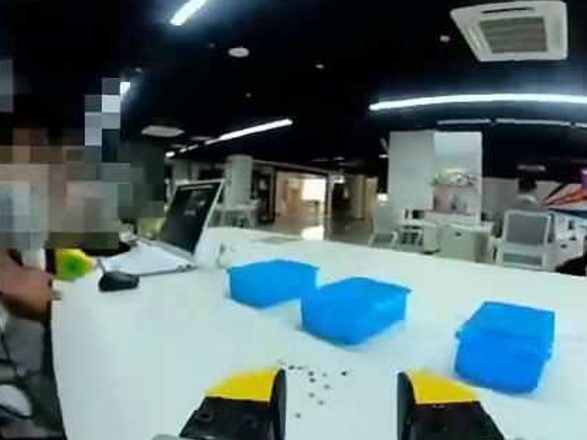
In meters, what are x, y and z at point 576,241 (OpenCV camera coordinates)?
(2.674, 0.177, 1.896)

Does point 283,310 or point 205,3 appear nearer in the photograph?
point 283,310

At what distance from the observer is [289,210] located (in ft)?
16.536

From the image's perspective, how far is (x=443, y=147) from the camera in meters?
3.869

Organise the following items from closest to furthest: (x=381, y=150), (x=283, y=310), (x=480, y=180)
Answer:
(x=283, y=310)
(x=480, y=180)
(x=381, y=150)

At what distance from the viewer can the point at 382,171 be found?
4866 mm

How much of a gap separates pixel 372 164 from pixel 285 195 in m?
1.570

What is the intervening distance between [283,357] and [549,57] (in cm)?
301.7

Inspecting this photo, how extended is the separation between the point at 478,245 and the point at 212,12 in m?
3.626

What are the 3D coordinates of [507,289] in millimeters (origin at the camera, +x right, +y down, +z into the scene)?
(530, 174, 596)

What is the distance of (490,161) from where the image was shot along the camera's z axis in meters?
4.028

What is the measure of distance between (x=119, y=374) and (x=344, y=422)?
251mm

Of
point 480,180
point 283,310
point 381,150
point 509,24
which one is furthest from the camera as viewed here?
point 381,150

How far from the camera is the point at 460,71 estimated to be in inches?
104.28

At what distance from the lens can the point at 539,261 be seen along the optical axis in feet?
6.248

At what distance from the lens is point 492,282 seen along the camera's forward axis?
66.3 cm

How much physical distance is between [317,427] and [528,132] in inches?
203.05

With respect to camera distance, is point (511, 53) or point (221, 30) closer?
point (511, 53)

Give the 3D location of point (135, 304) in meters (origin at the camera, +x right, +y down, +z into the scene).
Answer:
(-0.300, 0.151, 0.485)

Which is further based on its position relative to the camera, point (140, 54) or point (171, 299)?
point (140, 54)

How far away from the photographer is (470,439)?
2.10 inches

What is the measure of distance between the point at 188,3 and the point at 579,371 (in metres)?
2.924

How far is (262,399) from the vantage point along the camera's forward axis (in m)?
0.077
